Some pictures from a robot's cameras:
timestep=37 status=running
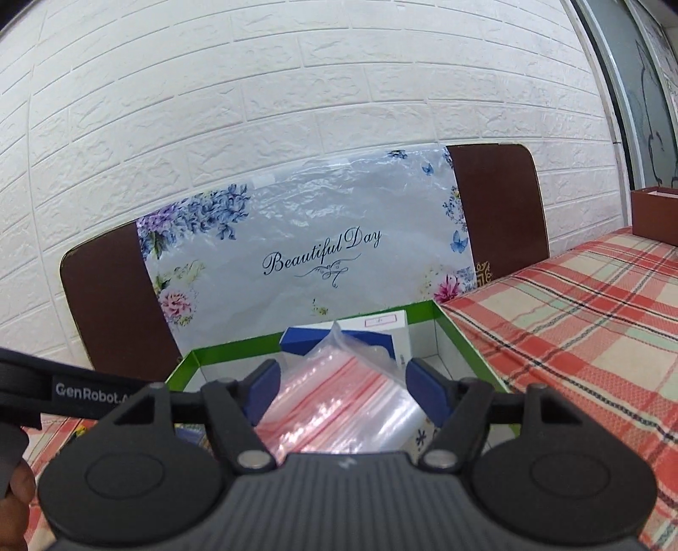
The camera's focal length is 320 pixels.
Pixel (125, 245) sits 36 centimetres from the camera.
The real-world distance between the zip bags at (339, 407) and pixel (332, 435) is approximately 2 centimetres.
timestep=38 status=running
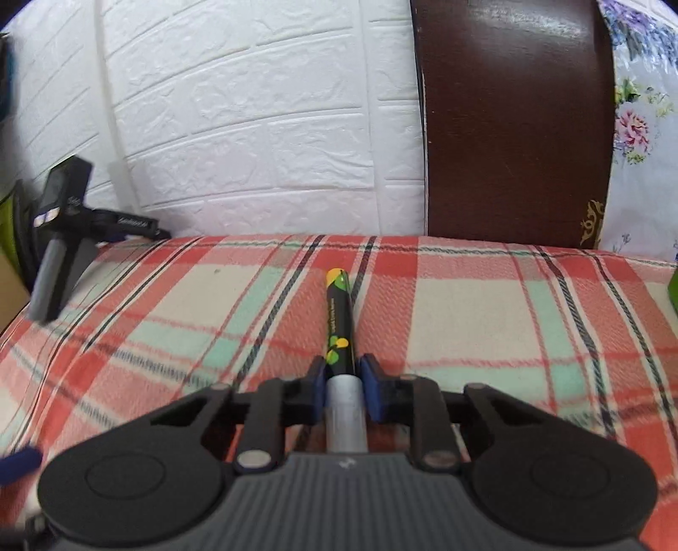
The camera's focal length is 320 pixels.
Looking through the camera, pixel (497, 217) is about 25 centimetres away.
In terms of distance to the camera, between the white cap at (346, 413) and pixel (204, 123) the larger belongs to pixel (204, 123).
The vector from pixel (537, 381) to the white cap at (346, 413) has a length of 10 centimetres.
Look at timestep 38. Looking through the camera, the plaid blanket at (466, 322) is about 18 centimetres away.
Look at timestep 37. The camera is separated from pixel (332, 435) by 17 centimetres.
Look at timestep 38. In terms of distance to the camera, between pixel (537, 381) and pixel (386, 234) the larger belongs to pixel (386, 234).
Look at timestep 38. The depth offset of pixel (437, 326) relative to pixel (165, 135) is -11 centimetres.
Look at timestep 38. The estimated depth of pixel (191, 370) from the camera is 17 centimetres.
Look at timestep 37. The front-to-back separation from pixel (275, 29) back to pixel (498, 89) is 12 centimetres.
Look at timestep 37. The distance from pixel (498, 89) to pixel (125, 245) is 72 centimetres.
